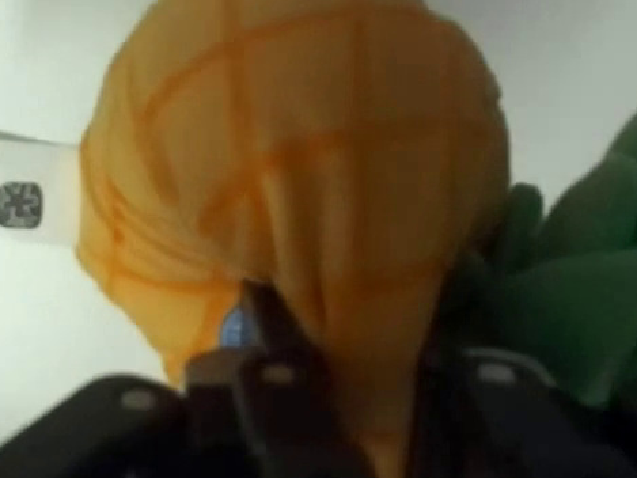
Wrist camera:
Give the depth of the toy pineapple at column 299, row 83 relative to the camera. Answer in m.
approximately 0.153m
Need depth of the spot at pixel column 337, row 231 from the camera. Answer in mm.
approximately 147mm
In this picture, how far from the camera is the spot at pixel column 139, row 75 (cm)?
approximately 16.4cm
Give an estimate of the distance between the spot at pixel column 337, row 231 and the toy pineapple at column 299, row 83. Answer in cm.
approximately 2.4cm
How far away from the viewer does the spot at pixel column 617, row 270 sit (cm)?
approximately 16.3cm
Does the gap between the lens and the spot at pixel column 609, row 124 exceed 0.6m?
no
